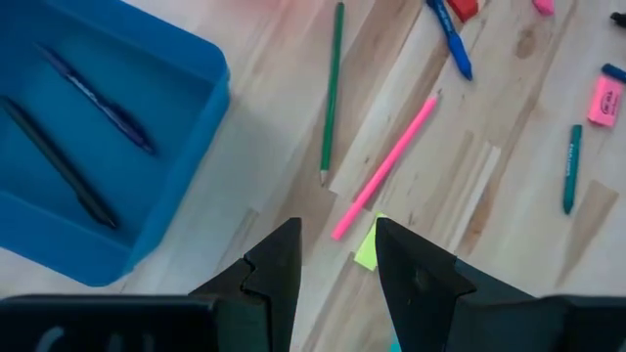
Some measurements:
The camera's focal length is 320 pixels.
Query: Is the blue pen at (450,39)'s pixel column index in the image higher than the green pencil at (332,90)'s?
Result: Yes.
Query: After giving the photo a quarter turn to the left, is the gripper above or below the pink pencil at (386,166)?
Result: Below.
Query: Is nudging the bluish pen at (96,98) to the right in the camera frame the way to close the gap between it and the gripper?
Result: Yes.
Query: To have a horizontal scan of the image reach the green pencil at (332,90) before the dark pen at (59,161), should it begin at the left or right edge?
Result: Right.
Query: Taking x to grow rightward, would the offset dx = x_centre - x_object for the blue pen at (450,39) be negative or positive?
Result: Negative.
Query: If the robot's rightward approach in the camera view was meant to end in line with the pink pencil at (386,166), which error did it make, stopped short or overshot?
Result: Stopped short.
